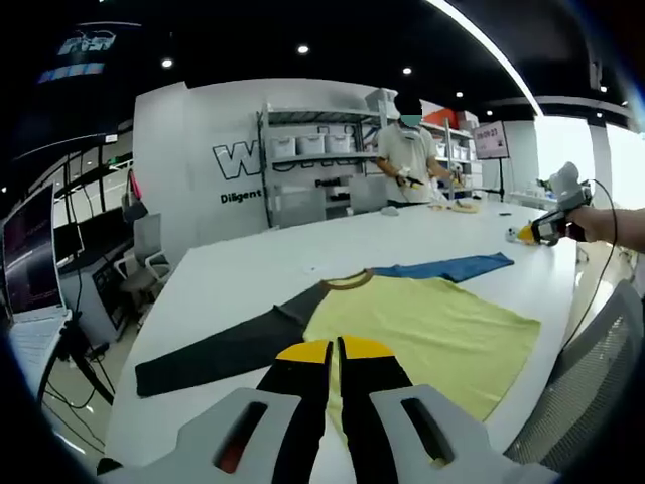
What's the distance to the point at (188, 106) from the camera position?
About 1.86 m from the camera.
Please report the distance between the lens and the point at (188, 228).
It's 2.22 m away.
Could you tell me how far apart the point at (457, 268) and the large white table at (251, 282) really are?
About 0.55 m.
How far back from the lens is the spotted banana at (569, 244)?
I can't spot any spotted banana.
